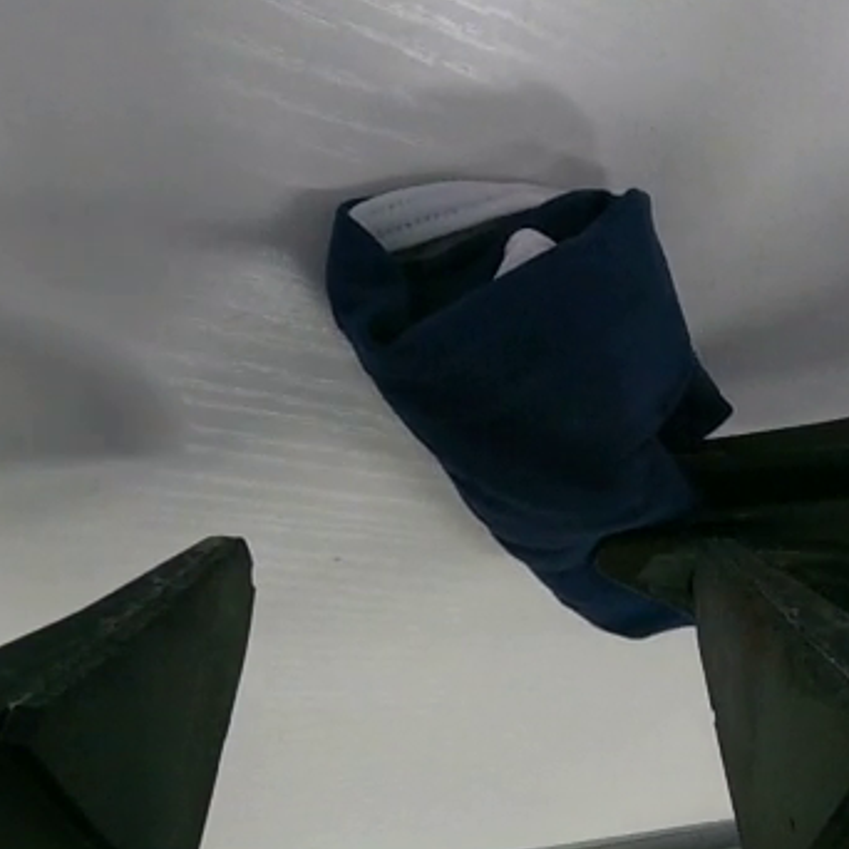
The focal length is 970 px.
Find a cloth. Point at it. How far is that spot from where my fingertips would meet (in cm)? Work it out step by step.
Where the fingertips would meet: pixel (470, 554), depth ≈ 14.9 cm
Cloth: pixel (510, 316), depth ≈ 15.1 cm
Forward = object depth − fingertip depth = 15.1 − 14.9 = 0.2 cm
Right of the fingertips ≈ 0.6 cm
Down from the fingertips ≈ -3.7 cm
Distance = √(forward² + right² + down²) = √(0.2² + 0.6² + (-3.7)²) = 3.8 cm
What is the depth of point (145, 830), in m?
0.11
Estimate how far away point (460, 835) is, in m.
0.28
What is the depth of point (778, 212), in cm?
18.9
